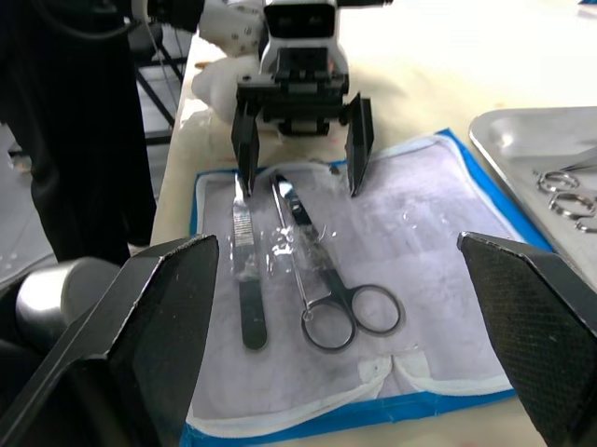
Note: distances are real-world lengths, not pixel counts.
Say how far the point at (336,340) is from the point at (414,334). Looks like 1.3 inches.
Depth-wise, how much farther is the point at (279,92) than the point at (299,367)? About 4.3 inches further away.
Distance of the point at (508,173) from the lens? Estimated at 9.7 inches.
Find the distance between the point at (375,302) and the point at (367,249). My estimate is 1.3 inches.
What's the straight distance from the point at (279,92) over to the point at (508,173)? ~6.6 inches
